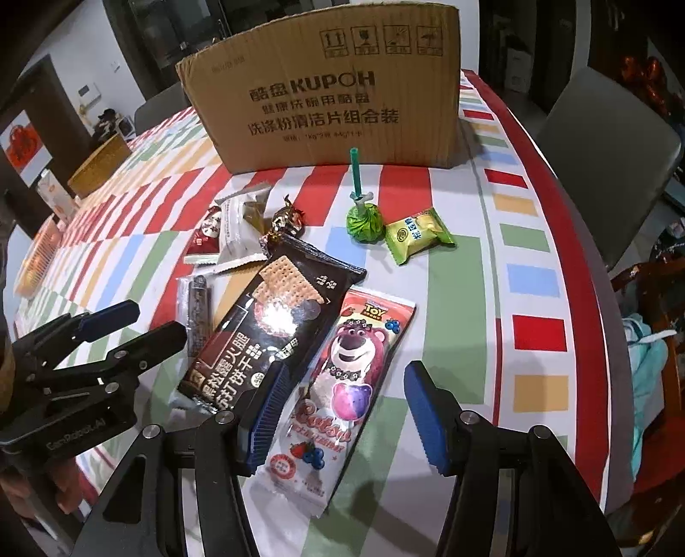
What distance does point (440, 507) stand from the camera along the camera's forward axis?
9.3 cm

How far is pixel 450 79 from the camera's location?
0.414 feet

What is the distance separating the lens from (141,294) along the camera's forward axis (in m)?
0.193

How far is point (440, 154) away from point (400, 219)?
0.253 feet

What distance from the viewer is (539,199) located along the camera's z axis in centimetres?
17.3

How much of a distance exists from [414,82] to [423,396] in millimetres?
193

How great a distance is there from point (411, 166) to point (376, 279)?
122 mm

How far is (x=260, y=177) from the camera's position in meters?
0.239

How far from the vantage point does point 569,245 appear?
0.486 ft

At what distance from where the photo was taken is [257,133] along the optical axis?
19.9cm

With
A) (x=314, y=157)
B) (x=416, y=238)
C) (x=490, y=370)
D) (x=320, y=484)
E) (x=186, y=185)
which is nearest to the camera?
(x=320, y=484)

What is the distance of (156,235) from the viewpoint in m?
0.233

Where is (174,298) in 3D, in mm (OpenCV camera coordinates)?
(-141, 3, 183)

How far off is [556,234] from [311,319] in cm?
19.3

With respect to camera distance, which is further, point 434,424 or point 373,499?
point 373,499

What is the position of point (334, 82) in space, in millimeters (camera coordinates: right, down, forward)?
(-9, -156, 147)

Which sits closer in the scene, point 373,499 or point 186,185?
point 373,499

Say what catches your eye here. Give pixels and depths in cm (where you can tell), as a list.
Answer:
- grey chair (608, 142)
- woven basket (101, 165)
- black cracker pack (274, 321): 13.9 cm
- foil candy (287, 221): 17.6 cm
- pink bear lollipop pack (347, 377): 12.3 cm
- green candy (418, 234): 15.7 cm
